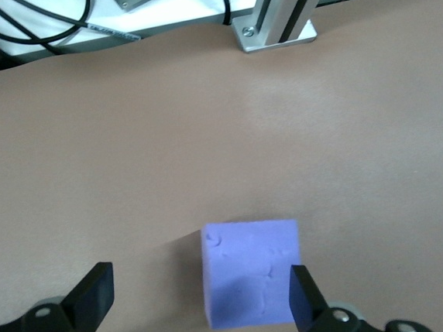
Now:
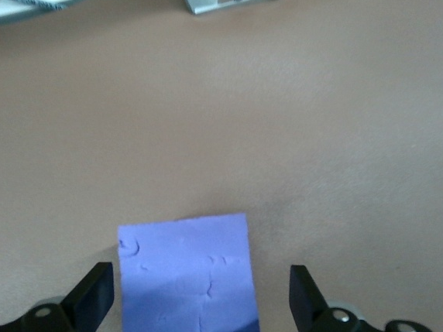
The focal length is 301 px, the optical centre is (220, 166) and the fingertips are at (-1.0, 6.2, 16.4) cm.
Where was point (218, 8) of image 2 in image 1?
[265, 48]
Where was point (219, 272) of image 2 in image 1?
[278, 261]
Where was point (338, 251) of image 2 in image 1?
[352, 252]
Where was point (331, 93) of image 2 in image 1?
[352, 124]
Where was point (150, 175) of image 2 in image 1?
[209, 182]
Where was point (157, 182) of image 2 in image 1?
[214, 188]
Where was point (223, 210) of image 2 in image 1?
[265, 214]
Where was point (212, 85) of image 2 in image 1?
[258, 112]
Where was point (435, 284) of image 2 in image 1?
[427, 281]
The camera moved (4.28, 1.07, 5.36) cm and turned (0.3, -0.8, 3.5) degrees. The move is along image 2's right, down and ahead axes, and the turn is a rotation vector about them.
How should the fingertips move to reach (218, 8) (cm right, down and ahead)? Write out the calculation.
Same point in image 1: (265, 48)
Lens distortion: small
Corrected for the turn = (265, 48) rotated by (-0.3, 0.8, -3.5) degrees = (262, 47)
Disparity in x = 262 - 218 = 44 px
Pixels from centre = 262 - 220 = 42 px
Depth = (focal length * move right - pixels from centre * move ahead) / disparity = (301 * 4.28 - 42 * 5.36) / 44 = (1288.28 - 225.12) / 44 = 1063.16 / 44 = 24.2 cm
Right of the camera = (x - centre x) * depth / focal length = (218 - 220) * 24.2 / 301 = -0.2 cm
Down from the camera = (y - centre y) * depth / focal length = (8 - 166) * 24.2 / 301 = -12.7 cm
From the fingertips = (right, down, depth) - fingertips = (-0.2, -12.7, 24.2) - (-1.0, 6.2, 16.4) = (0.8, -18.9, 7.8) cm
Between the fingers? no
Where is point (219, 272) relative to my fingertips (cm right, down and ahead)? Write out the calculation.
Same point in image 1: (278, 261)
Lens distortion: small
Corrected for the turn = (278, 261) rotated by (-0.3, 0.8, -3.5) degrees = (288, 259)
Disparity in x = 288 - 219 = 69 px
Pixels from centre = 288 - 220 = 68 px
Depth = (focal length * move right - pixels from centre * move ahead) / disparity = (301 * 4.28 - 68 * 5.36) / 69 = (1288.28 - 364.48) / 69 = 923.8 / 69 = 13.4 cm
Right of the camera = (x - centre x) * depth / focal length = (219 - 220) * 13.4 / 301 = 0.0 cm
Down from the camera = (y - centre y) * depth / focal length = (272 - 166) * 13.4 / 301 = 4.7 cm
From the fingertips = (right, down, depth) - fingertips = (0.0, 4.7, 13.4) - (-1.0, 6.2, 16.4) = (1.0, -1.5, -3.0) cm
Between the fingers? maybe
